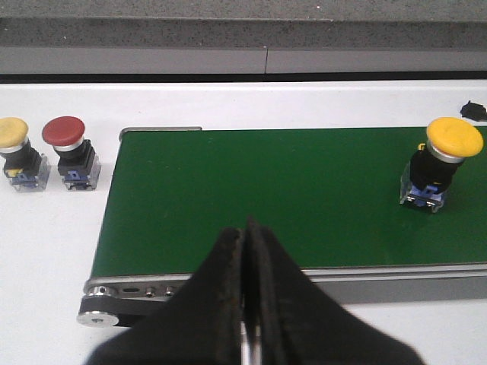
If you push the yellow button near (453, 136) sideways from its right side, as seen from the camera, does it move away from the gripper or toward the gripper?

toward the gripper

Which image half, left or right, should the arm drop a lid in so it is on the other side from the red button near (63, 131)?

right

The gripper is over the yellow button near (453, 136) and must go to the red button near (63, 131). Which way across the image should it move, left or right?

left

